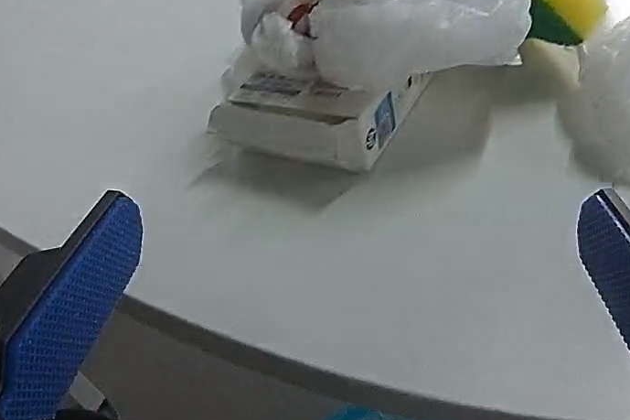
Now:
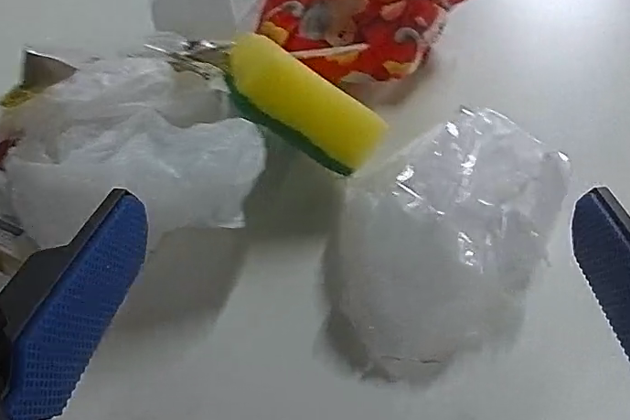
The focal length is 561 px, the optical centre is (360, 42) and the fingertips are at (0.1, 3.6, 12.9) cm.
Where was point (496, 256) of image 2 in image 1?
out of view
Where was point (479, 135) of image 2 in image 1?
out of view
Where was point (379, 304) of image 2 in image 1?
[624, 122]
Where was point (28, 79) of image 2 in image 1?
out of view
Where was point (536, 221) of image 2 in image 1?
out of view
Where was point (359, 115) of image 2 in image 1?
out of view
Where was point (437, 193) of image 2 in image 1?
out of view
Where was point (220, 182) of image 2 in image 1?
[511, 23]
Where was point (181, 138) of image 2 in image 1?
out of view
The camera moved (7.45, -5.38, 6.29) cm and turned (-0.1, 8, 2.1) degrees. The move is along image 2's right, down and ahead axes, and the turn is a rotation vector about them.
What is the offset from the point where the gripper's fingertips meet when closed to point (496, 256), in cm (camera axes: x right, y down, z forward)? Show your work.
Same point in image 1: out of view, so can't triangulate
Estimated depth ≈ 16.1 cm
Right of the camera ≈ 4.2 cm
Down from the camera ≈ 6.6 cm
From the fingertips = (right, down, depth) − fingertips = (4.2, 6.6, 16.1) − (0.1, 3.6, 12.9) = (4.1, 3.0, 3.2) cm
Is that point where the fingertips would close? no
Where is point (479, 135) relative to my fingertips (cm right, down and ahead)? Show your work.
Same point in image 1: out of view, so can't triangulate
Estimated depth ≈ 18.5 cm
Right of the camera ≈ 4.0 cm
Down from the camera ≈ 3.2 cm
From the fingertips = (right, down, depth) − fingertips = (4.0, 3.2, 18.5) − (0.1, 3.6, 12.9) = (3.9, -0.4, 5.6) cm
Is that point where the fingertips would close? no
